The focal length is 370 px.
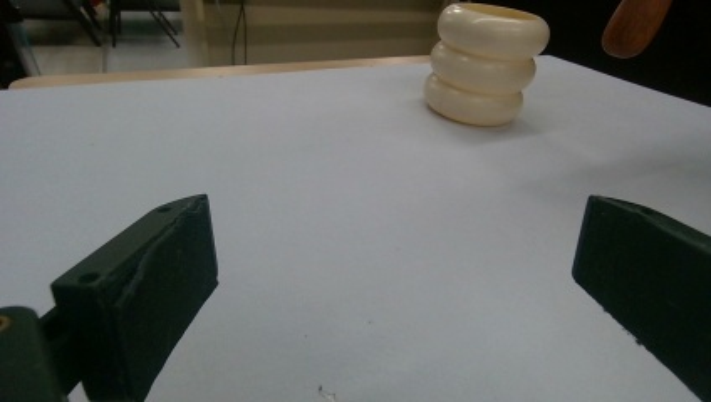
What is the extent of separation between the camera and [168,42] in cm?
284.4

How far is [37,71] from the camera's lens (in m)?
1.367

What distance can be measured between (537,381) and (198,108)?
334 mm

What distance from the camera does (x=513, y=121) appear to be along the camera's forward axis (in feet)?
1.299

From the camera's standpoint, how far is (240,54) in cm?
150.3

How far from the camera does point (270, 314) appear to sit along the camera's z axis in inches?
6.66

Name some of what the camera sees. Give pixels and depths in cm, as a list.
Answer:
- cup [488, 62]: 33.2 cm

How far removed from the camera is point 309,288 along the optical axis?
0.601 ft

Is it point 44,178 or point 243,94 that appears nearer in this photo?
point 44,178

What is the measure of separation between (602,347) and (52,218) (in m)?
0.296

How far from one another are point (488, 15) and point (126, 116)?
12.91 inches

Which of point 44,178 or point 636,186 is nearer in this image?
point 44,178

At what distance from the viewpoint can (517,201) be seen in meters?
0.266

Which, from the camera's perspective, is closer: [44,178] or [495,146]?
[44,178]

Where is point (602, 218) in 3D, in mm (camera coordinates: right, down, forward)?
(58, 4, 85)

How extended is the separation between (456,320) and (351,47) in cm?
168.0

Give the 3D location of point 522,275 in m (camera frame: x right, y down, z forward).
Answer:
(0.094, 0.042, 0.206)

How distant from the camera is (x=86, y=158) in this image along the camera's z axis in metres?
0.255
